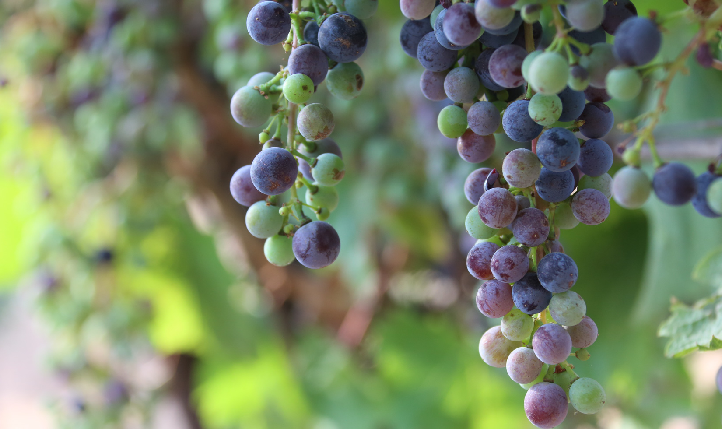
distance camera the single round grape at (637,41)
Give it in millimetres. It's roughly 180 mm from the lens.
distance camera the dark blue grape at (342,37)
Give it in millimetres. It's roughly 212 mm from the lens.
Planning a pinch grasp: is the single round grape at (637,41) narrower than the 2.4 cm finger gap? yes
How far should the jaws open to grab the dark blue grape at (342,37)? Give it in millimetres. Roughly 14 mm.
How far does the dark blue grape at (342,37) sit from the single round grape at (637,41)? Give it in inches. Somewhere around 3 in.
